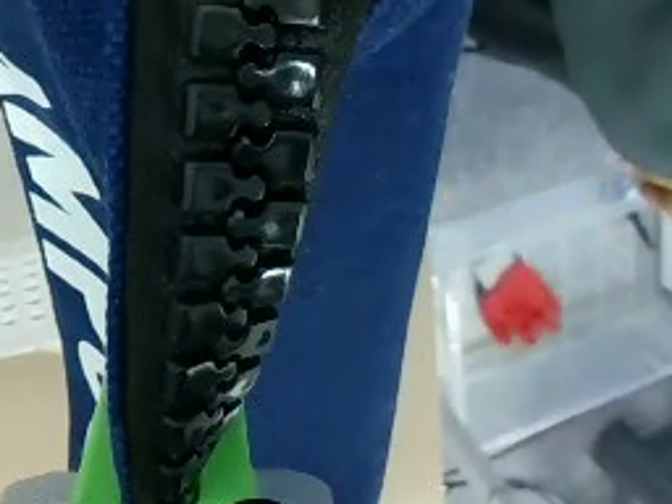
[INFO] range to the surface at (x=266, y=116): 89mm
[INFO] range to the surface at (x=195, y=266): 95mm
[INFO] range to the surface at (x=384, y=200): 124mm
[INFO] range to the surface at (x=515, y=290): 1641mm
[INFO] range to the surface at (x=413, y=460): 538mm
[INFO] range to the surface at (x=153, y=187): 92mm
